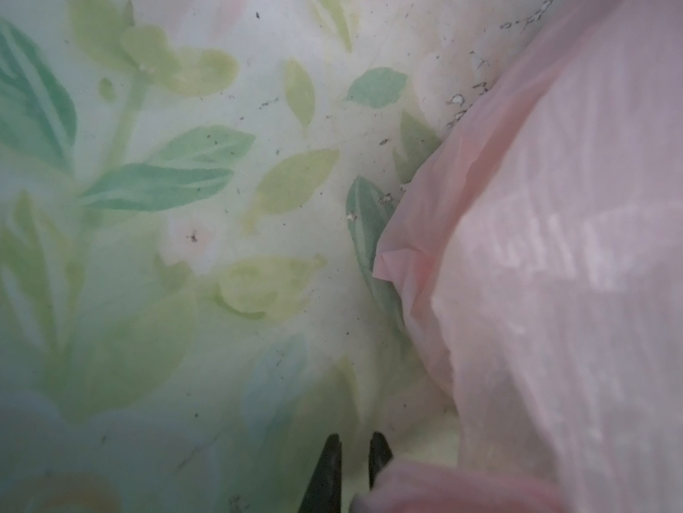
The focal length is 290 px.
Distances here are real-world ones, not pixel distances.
Find the distance between point (x=358, y=140) and point (x=144, y=479). No need to be exact. Use a full sentence. Point (x=144, y=479) lies at a distance from point (x=358, y=140) of about 5 in.
How far apart are point (x=133, y=237) and point (x=74, y=487) in real space, point to point? No need to be exact. Use a full sentence. The real-world distance between point (x=133, y=237) and point (x=74, y=487) is approximately 3 in.
Quick one: depth of point (x=358, y=140)? No need to be exact. Use a full sentence. From where the picture was taken, point (x=358, y=140) is about 5 in away.
Checking: how far is point (x=383, y=273) from my camera right now? No need to be exact. Tell me briefly. The depth of point (x=383, y=273) is 4 in.
Give me the depth of point (x=144, y=479). No need to be exact. Tell me briefly. The camera is separated from point (x=144, y=479) by 4 in.
Depth to point (x=133, y=237), please. No need to be exact. Tell me briefly. The depth of point (x=133, y=237) is 4 in.
Can you tell if point (x=47, y=390) is more than 7 in away from the camera? Yes or no? No
